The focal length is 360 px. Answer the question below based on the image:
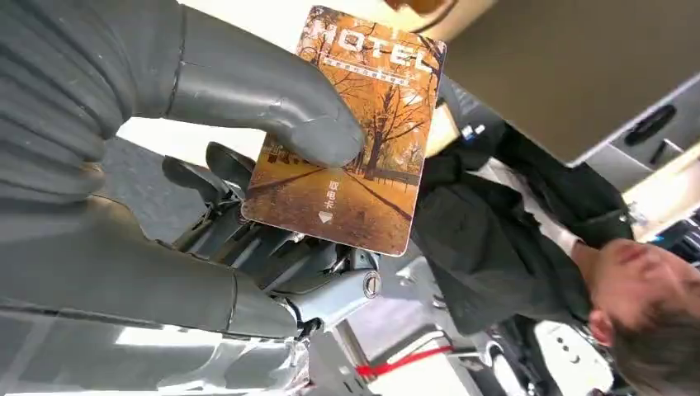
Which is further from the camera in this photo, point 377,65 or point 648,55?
point 648,55

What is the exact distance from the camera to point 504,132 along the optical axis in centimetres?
67.9

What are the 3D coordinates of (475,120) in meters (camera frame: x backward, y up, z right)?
(-0.606, 0.136, 0.212)

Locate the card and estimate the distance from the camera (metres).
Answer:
(388,157), 0.121 metres

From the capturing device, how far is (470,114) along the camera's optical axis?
585 mm

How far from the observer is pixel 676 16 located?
0.921 ft

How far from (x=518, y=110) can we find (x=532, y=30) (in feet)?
0.342

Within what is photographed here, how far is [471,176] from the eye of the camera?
2.044 feet

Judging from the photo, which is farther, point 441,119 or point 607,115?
point 441,119

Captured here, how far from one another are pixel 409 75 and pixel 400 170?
0.034 metres

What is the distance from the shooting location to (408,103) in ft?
0.404

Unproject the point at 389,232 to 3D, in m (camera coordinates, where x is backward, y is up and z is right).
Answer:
(-0.119, -0.011, 0.013)

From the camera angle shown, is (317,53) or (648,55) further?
(648,55)

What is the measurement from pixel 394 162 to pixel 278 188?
0.129 ft

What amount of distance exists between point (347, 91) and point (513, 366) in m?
1.941

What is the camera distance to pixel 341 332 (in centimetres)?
184.4

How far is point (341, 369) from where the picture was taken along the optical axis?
4.254 ft

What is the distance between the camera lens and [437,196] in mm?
588
